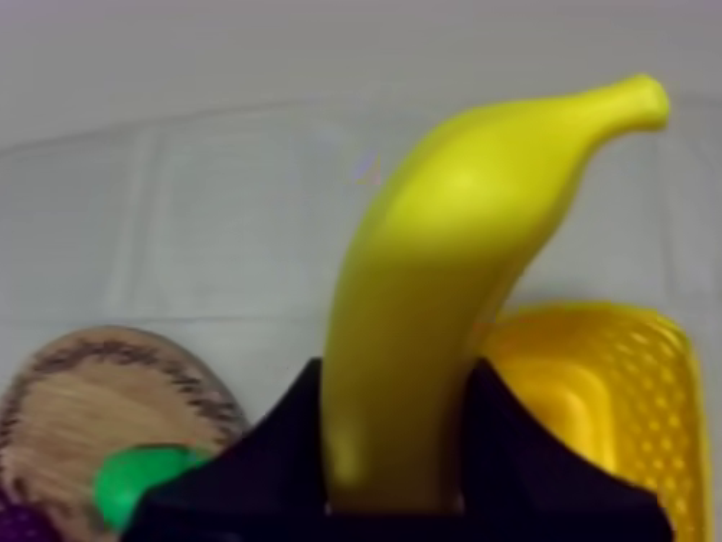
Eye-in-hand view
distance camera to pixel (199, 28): 43.5 cm.
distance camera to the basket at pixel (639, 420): 34.7 cm.
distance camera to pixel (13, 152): 55.4 cm.
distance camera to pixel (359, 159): 47.8 cm.
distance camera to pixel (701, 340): 38.4 cm.
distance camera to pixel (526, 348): 36.3 cm.
